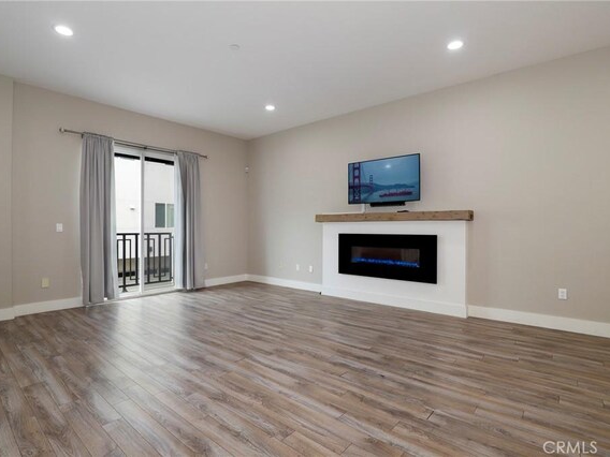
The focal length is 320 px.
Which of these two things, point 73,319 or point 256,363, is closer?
point 256,363

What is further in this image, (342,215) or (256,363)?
(342,215)

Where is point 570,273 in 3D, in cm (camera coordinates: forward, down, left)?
(355, 49, -289)

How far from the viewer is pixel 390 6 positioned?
273 cm

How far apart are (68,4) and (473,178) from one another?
15.0 feet

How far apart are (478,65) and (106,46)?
13.4 feet

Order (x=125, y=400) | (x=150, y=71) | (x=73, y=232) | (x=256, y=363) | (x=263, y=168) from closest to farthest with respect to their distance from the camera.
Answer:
(x=125, y=400), (x=256, y=363), (x=150, y=71), (x=73, y=232), (x=263, y=168)

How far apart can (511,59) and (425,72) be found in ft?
2.93

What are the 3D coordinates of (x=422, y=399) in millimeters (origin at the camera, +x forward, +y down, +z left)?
(2094, 1115, -763)

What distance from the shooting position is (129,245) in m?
5.79

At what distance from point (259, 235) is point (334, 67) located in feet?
12.6

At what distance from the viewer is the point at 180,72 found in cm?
380

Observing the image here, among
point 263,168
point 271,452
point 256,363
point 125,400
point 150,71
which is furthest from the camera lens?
point 263,168

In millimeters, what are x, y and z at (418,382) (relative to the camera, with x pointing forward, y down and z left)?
(2326, 1114, -816)

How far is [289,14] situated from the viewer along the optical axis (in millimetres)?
2810

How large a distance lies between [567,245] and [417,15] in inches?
114

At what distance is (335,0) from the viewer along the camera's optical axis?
264 cm

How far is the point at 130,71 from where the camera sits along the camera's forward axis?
3744 mm

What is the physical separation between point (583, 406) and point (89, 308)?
532cm

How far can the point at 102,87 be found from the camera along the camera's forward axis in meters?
4.18

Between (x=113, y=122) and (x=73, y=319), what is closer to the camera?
(x=73, y=319)

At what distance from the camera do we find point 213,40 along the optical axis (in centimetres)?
317

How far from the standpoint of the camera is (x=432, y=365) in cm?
262
